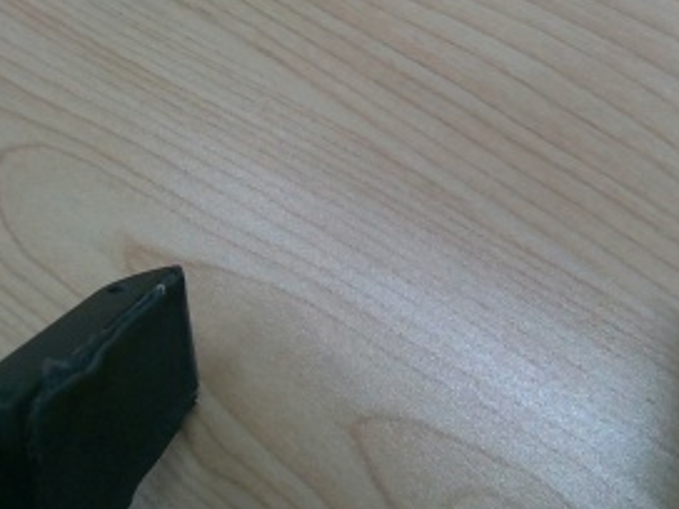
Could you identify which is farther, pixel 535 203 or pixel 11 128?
pixel 11 128

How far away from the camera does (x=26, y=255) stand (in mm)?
116

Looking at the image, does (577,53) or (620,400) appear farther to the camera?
(577,53)

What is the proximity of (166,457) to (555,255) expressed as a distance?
0.262 ft

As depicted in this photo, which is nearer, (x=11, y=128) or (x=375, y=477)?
(x=375, y=477)

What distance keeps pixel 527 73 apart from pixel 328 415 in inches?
3.53

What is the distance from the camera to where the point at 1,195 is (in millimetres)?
123

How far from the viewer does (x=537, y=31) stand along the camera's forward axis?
0.425 feet

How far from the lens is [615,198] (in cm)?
10.7

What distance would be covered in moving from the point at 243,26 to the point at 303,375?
3.55 inches

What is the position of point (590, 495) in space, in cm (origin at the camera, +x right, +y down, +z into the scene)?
(4.1, 4.0, 8.5)

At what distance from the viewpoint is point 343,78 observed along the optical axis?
129 millimetres

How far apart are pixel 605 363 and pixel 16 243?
117mm

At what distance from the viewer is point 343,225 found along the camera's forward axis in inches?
4.39

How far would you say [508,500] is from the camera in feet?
0.282

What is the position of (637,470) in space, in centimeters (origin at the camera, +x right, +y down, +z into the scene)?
(5.0, 3.7, 8.5)

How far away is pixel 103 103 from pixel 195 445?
8.2 cm

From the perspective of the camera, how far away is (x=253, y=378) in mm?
100

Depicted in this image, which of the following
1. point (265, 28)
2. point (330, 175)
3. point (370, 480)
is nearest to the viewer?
point (370, 480)

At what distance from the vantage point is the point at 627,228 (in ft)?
0.342

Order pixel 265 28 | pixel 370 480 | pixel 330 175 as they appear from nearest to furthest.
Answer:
pixel 370 480 < pixel 330 175 < pixel 265 28

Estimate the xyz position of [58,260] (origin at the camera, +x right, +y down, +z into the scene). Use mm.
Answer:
(-55, 1, 115)
